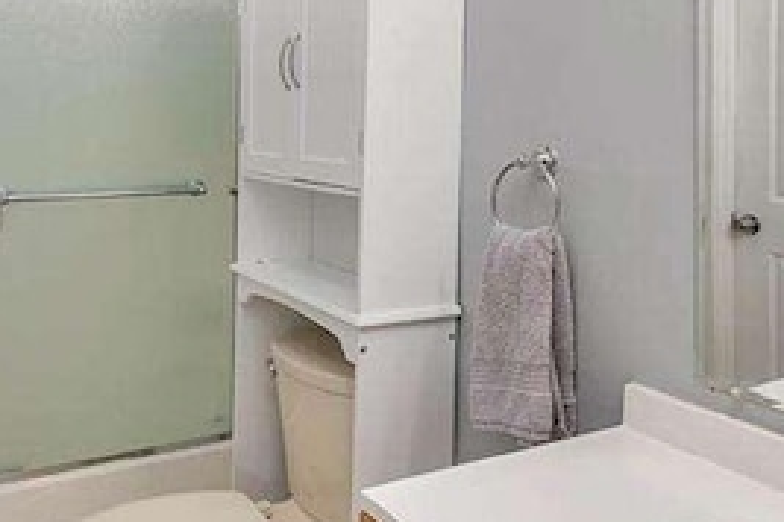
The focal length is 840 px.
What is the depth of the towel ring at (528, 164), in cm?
141.2
